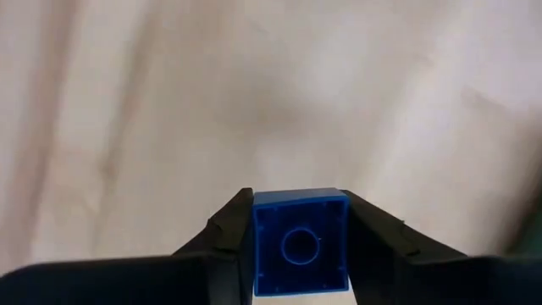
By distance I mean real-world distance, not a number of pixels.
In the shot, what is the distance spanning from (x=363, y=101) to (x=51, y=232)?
265 mm

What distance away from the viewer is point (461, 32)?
0.196 metres

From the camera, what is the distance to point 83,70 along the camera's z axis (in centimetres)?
18.6

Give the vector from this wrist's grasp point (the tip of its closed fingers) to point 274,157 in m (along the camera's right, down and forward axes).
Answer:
(-0.009, -0.016, 0.103)

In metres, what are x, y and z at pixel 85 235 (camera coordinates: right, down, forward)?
(-0.150, 0.065, 0.217)

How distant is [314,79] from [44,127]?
19.7cm

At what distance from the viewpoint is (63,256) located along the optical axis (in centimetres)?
22.0

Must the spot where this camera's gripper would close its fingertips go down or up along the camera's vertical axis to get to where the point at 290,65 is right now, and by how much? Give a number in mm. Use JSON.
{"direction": "up", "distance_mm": 81}

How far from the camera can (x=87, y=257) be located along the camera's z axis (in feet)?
0.727

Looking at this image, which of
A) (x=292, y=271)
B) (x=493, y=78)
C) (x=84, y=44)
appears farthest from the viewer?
(x=493, y=78)

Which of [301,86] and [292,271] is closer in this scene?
[292,271]

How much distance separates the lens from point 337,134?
8.25 inches

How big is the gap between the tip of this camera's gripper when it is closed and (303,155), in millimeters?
106

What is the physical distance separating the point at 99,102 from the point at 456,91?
263mm

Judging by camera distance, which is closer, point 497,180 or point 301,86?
point 301,86

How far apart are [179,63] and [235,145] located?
0.069 metres

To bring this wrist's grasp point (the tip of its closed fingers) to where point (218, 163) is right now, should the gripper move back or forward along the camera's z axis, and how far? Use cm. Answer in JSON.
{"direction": "forward", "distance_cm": 10.0}

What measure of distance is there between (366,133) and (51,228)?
0.259 m

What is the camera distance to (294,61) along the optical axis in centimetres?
19.3

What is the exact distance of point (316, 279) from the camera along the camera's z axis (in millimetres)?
87

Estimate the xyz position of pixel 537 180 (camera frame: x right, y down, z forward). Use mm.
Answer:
(225, 22, 229)

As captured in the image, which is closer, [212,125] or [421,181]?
[212,125]

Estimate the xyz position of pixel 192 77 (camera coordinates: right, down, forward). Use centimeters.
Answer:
(-5.6, -5.4, 19.2)

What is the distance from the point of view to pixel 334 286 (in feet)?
0.286

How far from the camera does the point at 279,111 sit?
20.2 centimetres

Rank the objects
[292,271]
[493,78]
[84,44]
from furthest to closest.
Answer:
[493,78] → [84,44] → [292,271]

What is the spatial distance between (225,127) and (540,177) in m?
0.265
